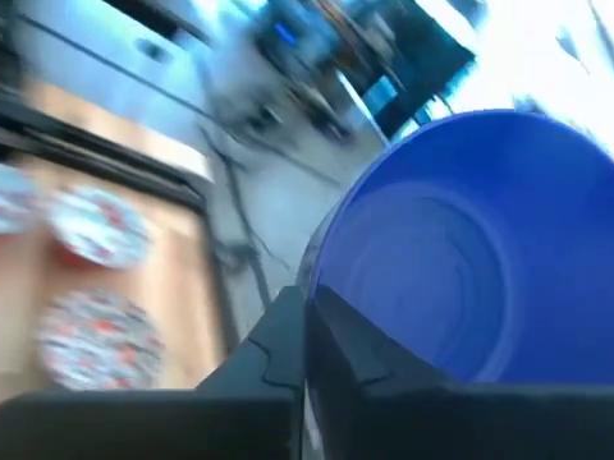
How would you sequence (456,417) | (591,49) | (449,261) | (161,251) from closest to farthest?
1. (456,417)
2. (449,261)
3. (161,251)
4. (591,49)

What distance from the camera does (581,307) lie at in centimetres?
15.5

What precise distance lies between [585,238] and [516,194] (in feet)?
0.090

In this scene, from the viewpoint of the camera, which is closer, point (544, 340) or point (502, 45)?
point (544, 340)

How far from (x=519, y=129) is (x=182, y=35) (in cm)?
90.7

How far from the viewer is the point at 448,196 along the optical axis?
15.4 centimetres

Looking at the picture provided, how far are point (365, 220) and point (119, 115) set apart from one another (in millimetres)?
707

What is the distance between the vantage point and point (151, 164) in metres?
0.684

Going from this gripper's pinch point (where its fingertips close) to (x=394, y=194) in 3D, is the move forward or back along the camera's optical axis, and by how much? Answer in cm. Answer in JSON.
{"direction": "forward", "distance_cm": 3.7}

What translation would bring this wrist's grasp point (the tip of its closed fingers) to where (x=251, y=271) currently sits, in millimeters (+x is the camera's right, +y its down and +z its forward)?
(-95, 51, 591)

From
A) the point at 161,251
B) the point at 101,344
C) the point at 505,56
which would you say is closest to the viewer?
the point at 101,344

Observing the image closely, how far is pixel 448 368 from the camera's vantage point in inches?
6.29

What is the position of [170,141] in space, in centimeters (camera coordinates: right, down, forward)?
(-26.7, -17.4, 79.1)

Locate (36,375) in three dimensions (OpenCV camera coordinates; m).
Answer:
(-0.258, 0.139, 0.369)

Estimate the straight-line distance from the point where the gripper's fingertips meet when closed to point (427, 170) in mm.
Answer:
68

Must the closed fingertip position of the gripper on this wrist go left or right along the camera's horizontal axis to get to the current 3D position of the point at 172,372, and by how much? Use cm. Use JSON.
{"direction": "left", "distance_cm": 16.1}

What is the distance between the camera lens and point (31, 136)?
52.5 cm

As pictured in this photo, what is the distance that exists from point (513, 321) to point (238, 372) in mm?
137

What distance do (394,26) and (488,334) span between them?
173.70 inches

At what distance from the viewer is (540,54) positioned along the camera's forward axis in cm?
327.5

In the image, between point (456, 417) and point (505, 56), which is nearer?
point (456, 417)

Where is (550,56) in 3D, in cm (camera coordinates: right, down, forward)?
(177.2, -127.0, 322.9)

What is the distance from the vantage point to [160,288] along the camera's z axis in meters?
0.549

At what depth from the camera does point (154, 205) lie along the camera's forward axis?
0.644m

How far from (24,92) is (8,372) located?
1.282 feet

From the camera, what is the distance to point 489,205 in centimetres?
15.8

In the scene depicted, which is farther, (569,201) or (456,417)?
(569,201)
